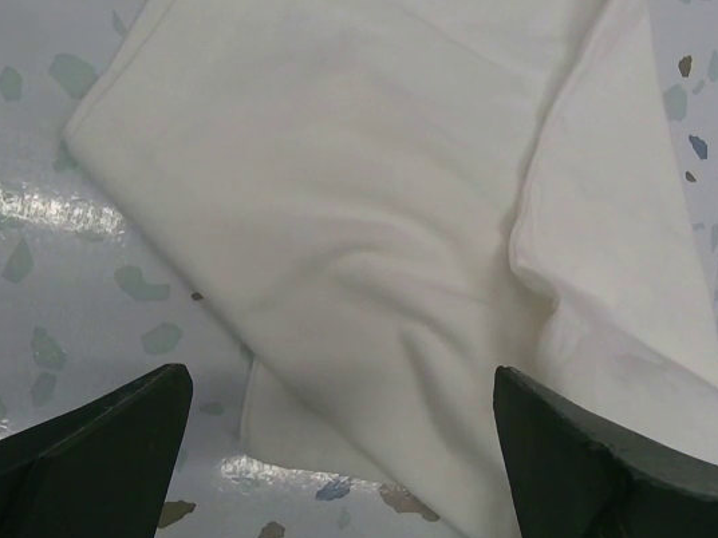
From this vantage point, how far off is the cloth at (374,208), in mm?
216
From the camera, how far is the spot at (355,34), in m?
0.218
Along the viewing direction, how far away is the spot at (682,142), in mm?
271
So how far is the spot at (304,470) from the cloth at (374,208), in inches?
4.3
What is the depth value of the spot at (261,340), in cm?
19.9
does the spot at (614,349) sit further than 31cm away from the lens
no
